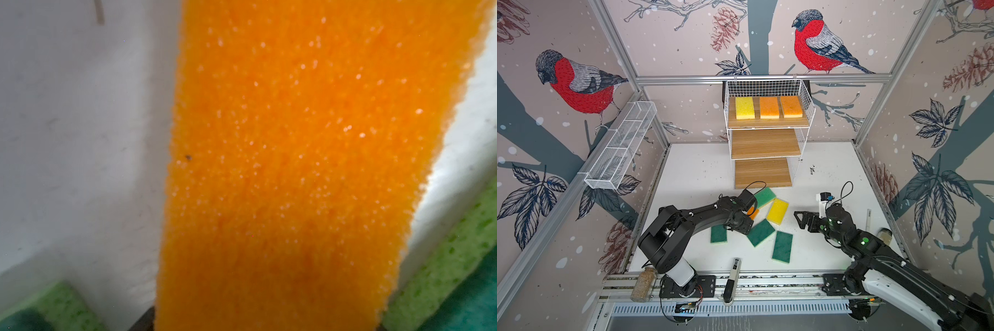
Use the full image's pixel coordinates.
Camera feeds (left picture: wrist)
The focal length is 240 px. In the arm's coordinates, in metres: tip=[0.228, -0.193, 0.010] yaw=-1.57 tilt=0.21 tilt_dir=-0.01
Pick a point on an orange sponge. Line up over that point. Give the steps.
Orange sponge: at (284, 155)
Going straight down, the gripper lands at: (253, 311)
Offset right in the picture ~ 0.008 m
Offset up in the picture ~ 0.062 m
Picture right, in the arm's axes = (cos(yaw), sin(yaw)) = (cos(-1.57), sin(-1.57)) = (0.001, -1.000)
Picture up, in the arm's axes = (-sin(yaw), cos(yaw)) = (1.000, 0.001)
Move = offset right * picture right + offset up * picture up = 0.008 * (0.001, -1.000) + 0.062 * (1.000, 0.001) = (0.062, -0.008) m
Target = tip + move = (0.228, -0.193) + (0.062, -0.008) = (0.290, -0.201) m
Distance to move = sqrt(0.062**2 + (-0.008)**2) = 0.063 m
Lined up to begin with (within 0.02 m)? 0.063 >= 0.02, so no
